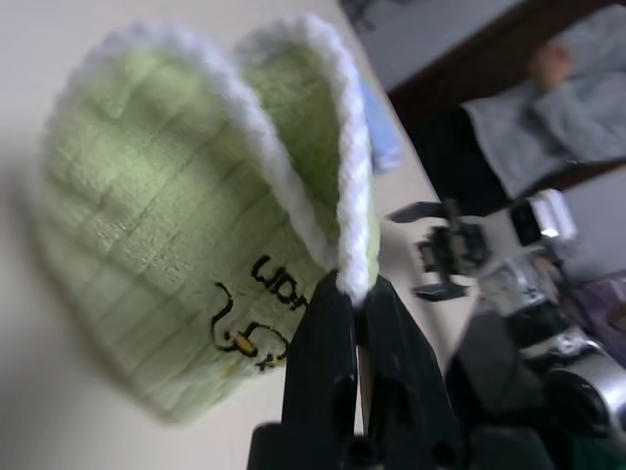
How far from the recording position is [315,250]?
12.6 cm

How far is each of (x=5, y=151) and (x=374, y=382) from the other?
23.6 cm

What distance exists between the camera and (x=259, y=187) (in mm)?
140

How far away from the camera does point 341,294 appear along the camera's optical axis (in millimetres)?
99

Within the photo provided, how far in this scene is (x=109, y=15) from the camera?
307mm

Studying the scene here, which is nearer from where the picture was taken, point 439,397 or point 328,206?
point 439,397

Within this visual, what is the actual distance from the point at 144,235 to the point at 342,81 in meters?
0.107

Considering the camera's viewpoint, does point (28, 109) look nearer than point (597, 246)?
Yes

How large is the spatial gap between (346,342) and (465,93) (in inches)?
74.54

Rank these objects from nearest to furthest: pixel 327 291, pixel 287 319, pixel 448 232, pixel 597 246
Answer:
pixel 327 291 < pixel 287 319 < pixel 448 232 < pixel 597 246

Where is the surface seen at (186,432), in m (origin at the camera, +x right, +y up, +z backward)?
(-0.074, -0.112, -0.226)

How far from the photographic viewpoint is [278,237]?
0.453 feet

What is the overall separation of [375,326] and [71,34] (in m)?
0.309

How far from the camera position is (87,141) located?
0.150 m

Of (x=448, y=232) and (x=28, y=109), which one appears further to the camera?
(x=448, y=232)

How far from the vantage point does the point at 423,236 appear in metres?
0.652

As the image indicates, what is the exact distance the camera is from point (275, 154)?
5.53 inches

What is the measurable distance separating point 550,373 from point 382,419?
1.352 ft

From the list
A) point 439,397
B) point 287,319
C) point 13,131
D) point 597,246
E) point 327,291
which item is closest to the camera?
point 439,397

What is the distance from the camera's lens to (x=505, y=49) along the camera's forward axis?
1611 millimetres

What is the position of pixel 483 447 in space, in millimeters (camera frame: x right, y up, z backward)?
(27, -33, -62)

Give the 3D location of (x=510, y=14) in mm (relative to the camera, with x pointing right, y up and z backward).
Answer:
(808, 934, -1583)

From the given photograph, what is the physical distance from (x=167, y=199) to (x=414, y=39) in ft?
6.491
